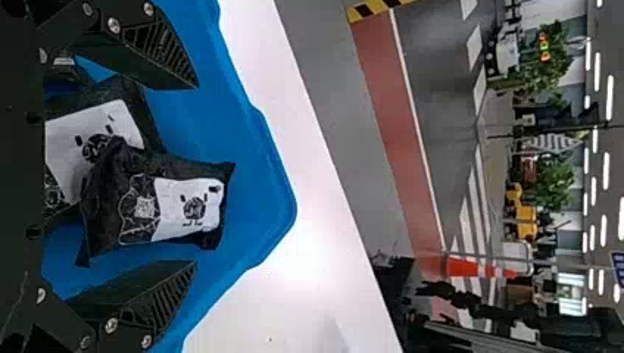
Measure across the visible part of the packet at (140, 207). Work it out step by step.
Actual size ≈ 11.3 cm
Edge pixels: (83, 197), (222, 221)
Size in pixels = sqrt((222 - 83)^2 + (221 - 197)^2) = 141 px
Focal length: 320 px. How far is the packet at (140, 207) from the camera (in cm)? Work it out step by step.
Distance from the camera = focal length * actual size / size in pixels = 320 * 11.3 / 141 = 25.6 cm
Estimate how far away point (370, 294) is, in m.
0.62
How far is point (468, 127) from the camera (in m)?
5.73
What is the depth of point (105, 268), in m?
0.25
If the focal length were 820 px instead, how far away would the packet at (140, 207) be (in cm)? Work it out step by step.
Distance from the camera = focal length * actual size / size in pixels = 820 * 11.3 / 141 = 65.7 cm
